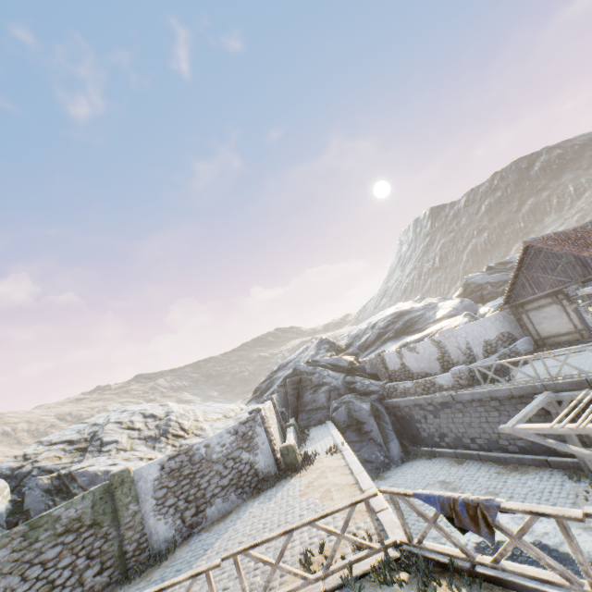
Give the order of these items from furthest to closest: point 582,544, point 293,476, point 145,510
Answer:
1. point 293,476
2. point 145,510
3. point 582,544

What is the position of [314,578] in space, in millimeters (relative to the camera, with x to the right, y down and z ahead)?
(379, 5646, 5914)

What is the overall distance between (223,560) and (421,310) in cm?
3167

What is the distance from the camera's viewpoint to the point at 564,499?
10.3 meters

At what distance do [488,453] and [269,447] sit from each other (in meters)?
10.7

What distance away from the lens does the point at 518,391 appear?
13.0 m

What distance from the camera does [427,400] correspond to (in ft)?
57.2

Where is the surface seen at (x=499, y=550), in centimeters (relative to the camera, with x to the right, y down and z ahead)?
(318, 397, 461)

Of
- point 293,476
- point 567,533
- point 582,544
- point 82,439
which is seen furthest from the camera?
point 82,439

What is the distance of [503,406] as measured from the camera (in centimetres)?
1384

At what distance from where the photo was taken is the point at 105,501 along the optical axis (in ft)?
33.5

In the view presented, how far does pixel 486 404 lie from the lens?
14.6 m

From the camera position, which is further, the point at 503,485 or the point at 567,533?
the point at 503,485

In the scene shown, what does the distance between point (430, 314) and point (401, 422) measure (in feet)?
50.8

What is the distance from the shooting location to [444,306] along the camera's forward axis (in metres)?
31.9

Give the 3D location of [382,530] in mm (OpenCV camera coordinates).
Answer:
(2035, 5517, 6965)

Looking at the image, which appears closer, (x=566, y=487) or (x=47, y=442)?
(x=566, y=487)

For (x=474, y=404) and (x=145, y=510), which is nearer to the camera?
(x=145, y=510)

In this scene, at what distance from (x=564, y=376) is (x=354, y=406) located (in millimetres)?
11910

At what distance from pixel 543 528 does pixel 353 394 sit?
1273cm

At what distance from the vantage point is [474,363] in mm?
16344

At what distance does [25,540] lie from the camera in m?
8.94

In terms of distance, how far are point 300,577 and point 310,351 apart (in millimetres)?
25882
